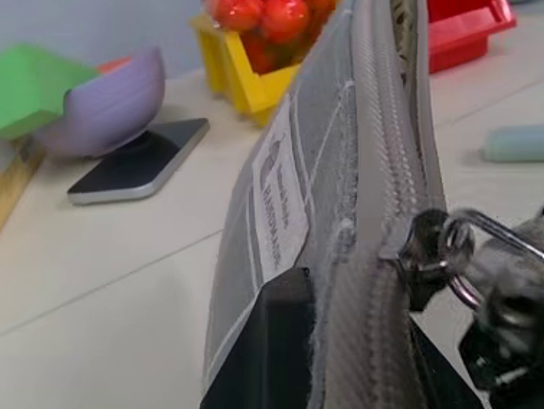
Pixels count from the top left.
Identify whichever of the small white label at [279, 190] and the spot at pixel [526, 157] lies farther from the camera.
The spot at pixel [526, 157].
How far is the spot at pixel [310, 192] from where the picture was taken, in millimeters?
Around 111 mm.
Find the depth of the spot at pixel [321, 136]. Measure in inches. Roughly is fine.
Around 5 in.
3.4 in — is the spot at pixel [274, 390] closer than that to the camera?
Yes.
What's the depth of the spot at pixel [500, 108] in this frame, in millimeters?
Around 393 mm.
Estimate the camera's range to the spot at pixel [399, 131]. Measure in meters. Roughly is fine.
Around 0.10 m.
